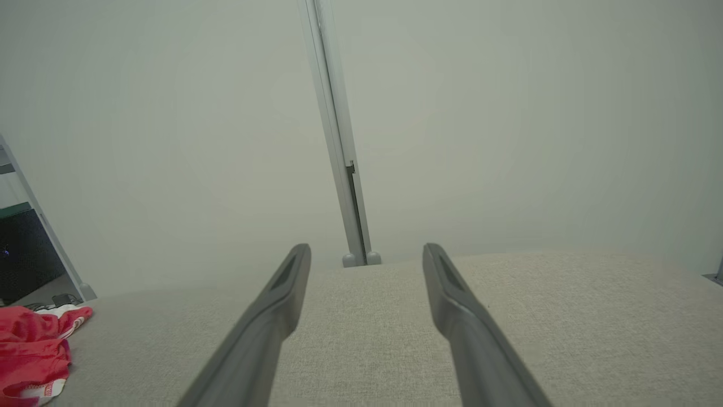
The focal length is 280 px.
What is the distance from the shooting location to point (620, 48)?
1.786 feet

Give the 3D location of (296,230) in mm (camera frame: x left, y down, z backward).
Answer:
(184, 10, -785)

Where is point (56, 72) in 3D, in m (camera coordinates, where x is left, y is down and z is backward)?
(0.801, -0.404, -0.679)

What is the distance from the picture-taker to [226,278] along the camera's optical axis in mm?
869

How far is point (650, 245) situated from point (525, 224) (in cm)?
32.4

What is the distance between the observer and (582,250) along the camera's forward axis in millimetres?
408

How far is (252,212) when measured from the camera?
776mm

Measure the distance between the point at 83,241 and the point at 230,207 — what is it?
55.2 centimetres

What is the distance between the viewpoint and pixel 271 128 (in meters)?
0.69

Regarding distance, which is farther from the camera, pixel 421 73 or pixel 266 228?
pixel 266 228

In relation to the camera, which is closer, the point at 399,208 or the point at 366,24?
the point at 366,24

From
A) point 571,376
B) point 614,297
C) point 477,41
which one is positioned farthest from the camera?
point 477,41

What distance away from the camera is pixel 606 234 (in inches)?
27.10

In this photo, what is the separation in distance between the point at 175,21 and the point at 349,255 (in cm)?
70.4

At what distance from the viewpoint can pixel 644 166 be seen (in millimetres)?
619

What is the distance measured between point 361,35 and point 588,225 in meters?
0.71

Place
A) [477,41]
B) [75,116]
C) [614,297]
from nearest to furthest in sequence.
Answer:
1. [614,297]
2. [477,41]
3. [75,116]

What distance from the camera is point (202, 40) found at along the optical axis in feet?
2.06

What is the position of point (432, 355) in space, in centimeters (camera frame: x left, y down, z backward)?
(-6.5, 11.9, -25.7)

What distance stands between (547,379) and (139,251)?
1.07 m

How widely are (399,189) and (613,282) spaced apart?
1.542 feet

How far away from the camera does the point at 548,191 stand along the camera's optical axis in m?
0.67

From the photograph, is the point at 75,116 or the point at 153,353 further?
the point at 75,116
